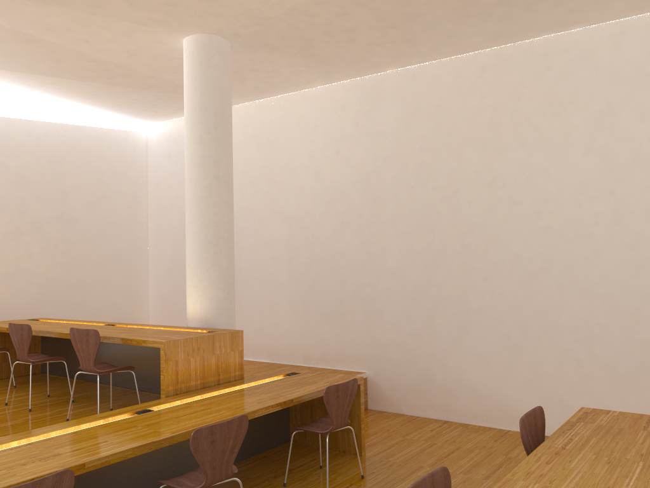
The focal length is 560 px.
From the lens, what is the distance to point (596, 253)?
4574mm

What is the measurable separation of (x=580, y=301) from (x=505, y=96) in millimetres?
1906

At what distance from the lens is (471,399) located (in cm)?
518

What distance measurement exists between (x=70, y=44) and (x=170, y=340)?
3134mm

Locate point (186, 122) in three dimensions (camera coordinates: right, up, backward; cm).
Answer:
(-123, 107, -499)

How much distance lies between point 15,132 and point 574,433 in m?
6.66

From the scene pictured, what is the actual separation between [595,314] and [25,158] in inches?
252

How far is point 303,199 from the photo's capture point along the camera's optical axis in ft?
21.1

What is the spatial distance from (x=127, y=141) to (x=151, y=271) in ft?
6.11

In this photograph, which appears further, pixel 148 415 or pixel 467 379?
pixel 467 379

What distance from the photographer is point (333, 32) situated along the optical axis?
16.1 feet

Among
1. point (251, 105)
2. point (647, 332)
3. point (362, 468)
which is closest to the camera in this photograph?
point (362, 468)

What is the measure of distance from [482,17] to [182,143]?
453 cm

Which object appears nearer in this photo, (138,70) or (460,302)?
(460,302)

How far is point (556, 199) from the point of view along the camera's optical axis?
477 cm

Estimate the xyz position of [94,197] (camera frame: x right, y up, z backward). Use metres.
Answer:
(-3.05, 0.62, -7.47)

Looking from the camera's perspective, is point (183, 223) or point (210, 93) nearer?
point (210, 93)

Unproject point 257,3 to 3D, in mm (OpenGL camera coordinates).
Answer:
(-533, 1896, -4442)

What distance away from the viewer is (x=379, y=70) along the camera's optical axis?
5758mm

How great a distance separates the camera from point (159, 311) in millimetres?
7920

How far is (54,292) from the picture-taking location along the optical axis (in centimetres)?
697

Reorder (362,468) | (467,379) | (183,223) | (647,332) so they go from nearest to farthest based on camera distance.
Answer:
(362,468) < (647,332) < (467,379) < (183,223)

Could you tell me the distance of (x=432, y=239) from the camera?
544 cm
